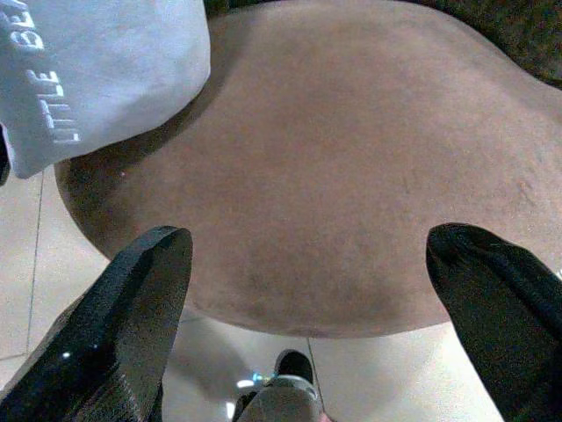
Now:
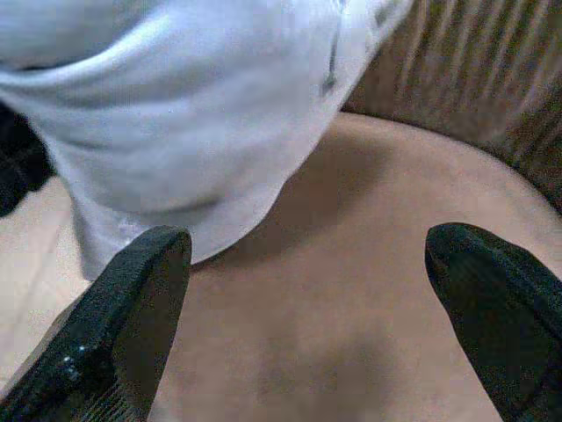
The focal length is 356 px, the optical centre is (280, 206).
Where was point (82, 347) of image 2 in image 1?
on the gripper
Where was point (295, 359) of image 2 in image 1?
[276, 221]
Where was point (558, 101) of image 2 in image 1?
out of view
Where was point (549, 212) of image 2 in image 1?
[483, 39]
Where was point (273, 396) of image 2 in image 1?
[266, 257]
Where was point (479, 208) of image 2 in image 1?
[416, 52]
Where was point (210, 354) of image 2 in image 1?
[200, 241]
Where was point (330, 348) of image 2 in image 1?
[305, 203]
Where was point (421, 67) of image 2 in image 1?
out of view
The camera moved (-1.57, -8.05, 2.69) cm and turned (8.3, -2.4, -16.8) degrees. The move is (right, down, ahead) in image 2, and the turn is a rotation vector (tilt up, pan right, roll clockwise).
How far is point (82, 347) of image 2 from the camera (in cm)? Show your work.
Match in image 1: it moves with the camera, so can't triangulate
Depth by eye ≈ 5.7 cm
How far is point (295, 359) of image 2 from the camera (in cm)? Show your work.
Match in image 1: (276, 221)
Lens distortion: small
Without the rotation = (276, 221) rotated by (-8.3, 2.4, 16.8) degrees = (279, 273)
Shift in y = 273 − 359 = -86 px
Pixels from centre = 273 − 206 = 67 px
Depth = (focal length × move down − pixels from centre × move ahead) / shift = (356 × (-8.05) − 67 × 2.69) / (-86) = (-2865.8 − 180.23) / (-86) = -3046.03 / (-86) = 35.4 cm
